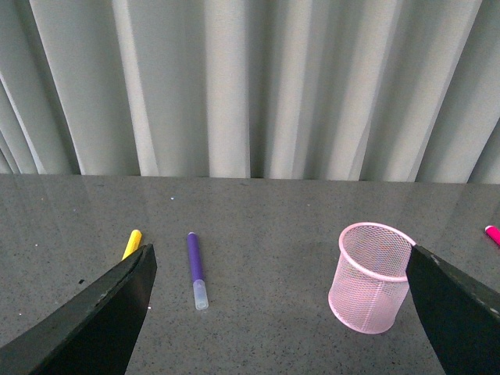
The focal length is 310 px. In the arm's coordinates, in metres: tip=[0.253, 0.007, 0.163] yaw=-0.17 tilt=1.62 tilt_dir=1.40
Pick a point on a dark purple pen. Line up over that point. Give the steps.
Dark purple pen: at (193, 248)
Spot straight below the gripper: below the image
Gap right in the image ≈ -0.083 m
Gap up in the image ≈ 0.285 m
Image right, in the arm's axes = (cos(yaw), sin(yaw)) = (cos(-0.17), sin(-0.17)) = (0.986, -0.169)
Image up, in the arm's axes = (-sin(yaw), cos(yaw)) = (0.169, 0.986)
Move = gap right × image right + gap up × image up = -0.083 × (0.986, -0.169) + 0.285 × (0.169, 0.986) = (-0.034, 0.295) m
Target = tip + move = (0.253, 0.007) + (-0.034, 0.295) = (0.219, 0.302) m
Distance to move = √((-0.034)² + 0.295²) = 0.297 m
Lined up to begin with (within 0.02 m)? 0.297 ≥ 0.02, so no
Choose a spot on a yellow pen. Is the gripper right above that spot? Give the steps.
Yellow pen: at (134, 240)
Spot straight below the gripper: below the image
Gap right in the image ≈ -0.173 m
Gap up in the image ≈ 0.299 m
Image right, in the arm's axes = (cos(yaw), sin(yaw)) = (cos(-0.17), sin(-0.17)) = (0.986, -0.169)
Image up, in the arm's axes = (-sin(yaw), cos(yaw)) = (0.169, 0.986)
Move = gap right × image right + gap up × image up = -0.173 × (0.986, -0.169) + 0.299 × (0.169, 0.986) = (-0.120, 0.324) m
Target = tip + move = (0.253, 0.007) + (-0.120, 0.324) = (0.133, 0.331) m
Distance to move = √((-0.120)² + 0.324²) = 0.346 m
Lined up (within 0.02 m)? 0.346 ≥ 0.02, so no
